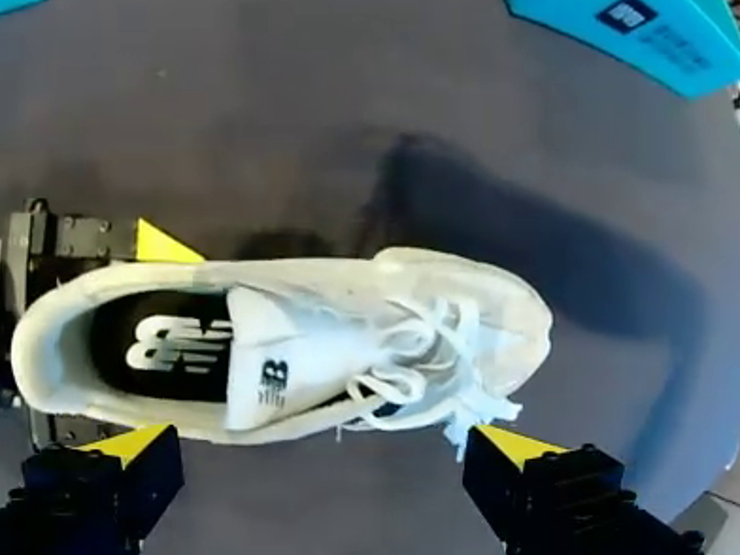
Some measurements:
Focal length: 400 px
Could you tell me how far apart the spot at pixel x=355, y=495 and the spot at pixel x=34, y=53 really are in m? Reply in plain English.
The actual distance between the spot at pixel x=355, y=495 and the spot at pixel x=34, y=53 is close to 0.410 m.
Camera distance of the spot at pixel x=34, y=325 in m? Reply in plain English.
From the viewpoint of this photo, the spot at pixel x=34, y=325 is 0.099 m away.
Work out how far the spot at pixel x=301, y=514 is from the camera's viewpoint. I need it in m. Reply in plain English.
Looking through the camera, the spot at pixel x=301, y=514 is about 0.241 m away.
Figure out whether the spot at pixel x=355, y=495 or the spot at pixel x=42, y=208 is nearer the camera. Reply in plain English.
In the comparison between the spot at pixel x=42, y=208 and the spot at pixel x=355, y=495, the closer to the camera is the spot at pixel x=42, y=208.
